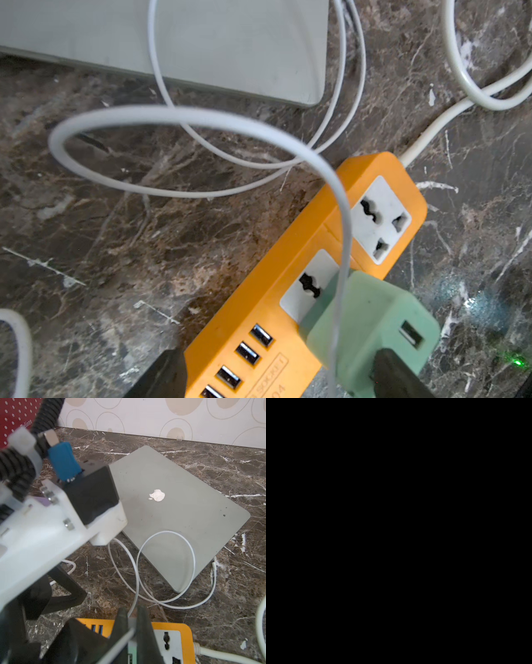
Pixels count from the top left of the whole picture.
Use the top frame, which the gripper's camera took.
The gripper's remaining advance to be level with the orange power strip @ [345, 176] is 3.4 inches.
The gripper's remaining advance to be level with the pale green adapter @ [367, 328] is 0.4 inches.
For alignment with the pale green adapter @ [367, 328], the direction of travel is right.
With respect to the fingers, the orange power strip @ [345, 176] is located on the right.
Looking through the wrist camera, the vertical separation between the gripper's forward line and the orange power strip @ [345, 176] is 1.2 inches up.
